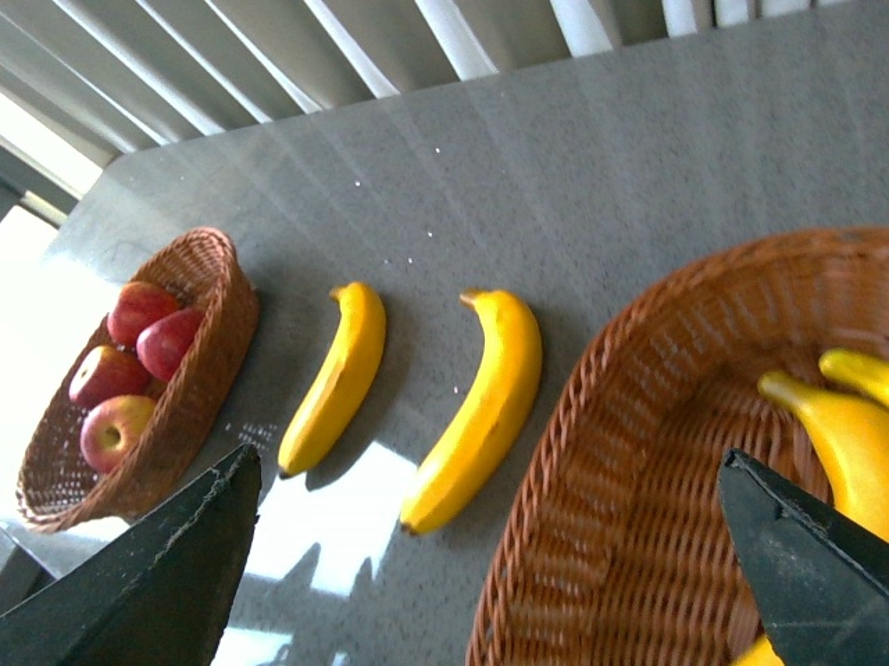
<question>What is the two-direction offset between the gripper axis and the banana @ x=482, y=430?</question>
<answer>Shift 2 centimeters right and 16 centimeters down.</answer>
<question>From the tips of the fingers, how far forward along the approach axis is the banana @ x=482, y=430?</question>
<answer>That'd be 20 centimeters.</answer>
